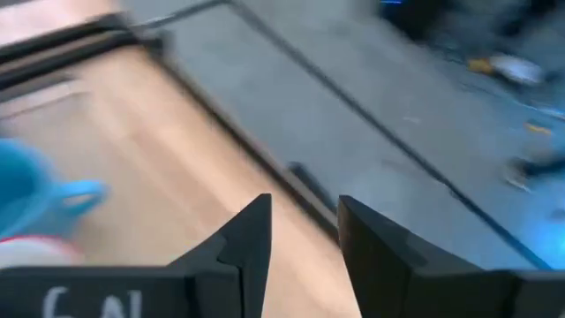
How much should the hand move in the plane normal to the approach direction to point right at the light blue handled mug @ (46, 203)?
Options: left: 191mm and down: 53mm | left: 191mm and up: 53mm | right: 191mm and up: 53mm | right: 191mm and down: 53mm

left: 191mm and down: 53mm

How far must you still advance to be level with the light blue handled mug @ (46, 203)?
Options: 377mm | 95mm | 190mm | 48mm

95mm

